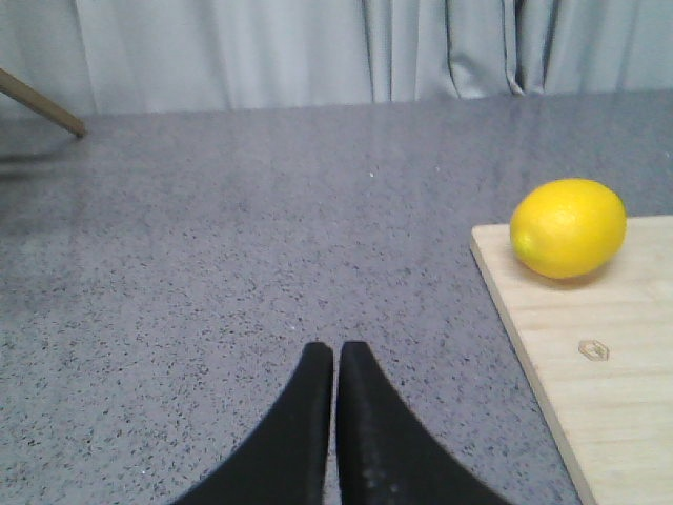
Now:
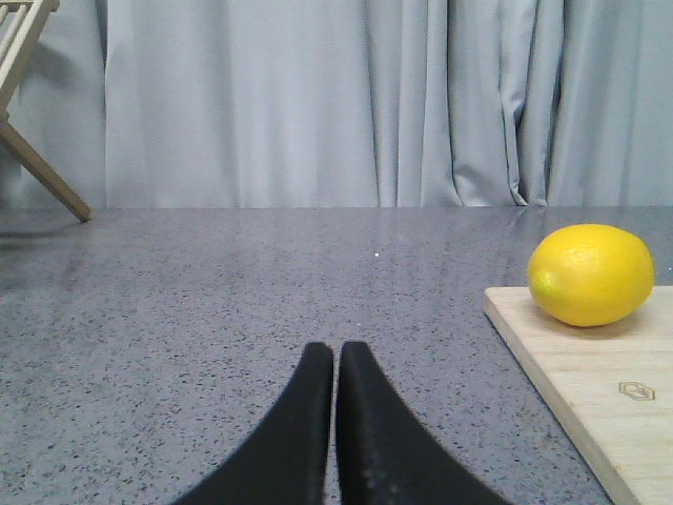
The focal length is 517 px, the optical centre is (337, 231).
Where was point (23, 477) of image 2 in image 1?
[89, 443]
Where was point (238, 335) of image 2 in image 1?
[248, 284]
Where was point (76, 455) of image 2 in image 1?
[128, 419]
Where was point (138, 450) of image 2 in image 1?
[178, 413]
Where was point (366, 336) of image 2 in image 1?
[363, 282]
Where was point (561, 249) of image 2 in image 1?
[542, 214]
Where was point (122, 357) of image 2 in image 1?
[149, 313]
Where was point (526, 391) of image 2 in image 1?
[500, 340]
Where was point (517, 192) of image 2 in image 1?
[514, 80]
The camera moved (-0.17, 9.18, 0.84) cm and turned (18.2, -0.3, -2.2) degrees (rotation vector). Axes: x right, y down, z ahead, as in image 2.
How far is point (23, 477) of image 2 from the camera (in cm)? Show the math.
Match in image 1: (89, 443)
Lens distortion: small
Without the rotation = (89, 443) rotated by (-18.2, 0.3, 2.2) degrees = (27, 658)
Parallax in y = 658 - 477 = 181 px
Pixels from centre = 658 - 231 = 427 px
Depth = (focal length * move down - pixels from centre * move ahead) / parallax = (517 * 9.18 - 427 * 0.84) / 181 = (4746.06 - 358.68) / 181 = 4387.38 / 181 = 24.2 cm
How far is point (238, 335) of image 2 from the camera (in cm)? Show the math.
Match in image 1: (248, 284)
Lens distortion: small
Without the rotation = (248, 284) rotated by (-18.2, 0.3, 2.2) degrees = (238, 458)
Parallax in y = 458 - 335 = 123 px
Pixels from centre = 458 - 231 = 227 px
Depth = (focal length * move down - pixels from centre * move ahead) / parallax = (517 * 9.18 - 227 * 0.84) / 123 = (4746.06 - 190.68) / 123 = 4555.38 / 123 = 37.0 cm
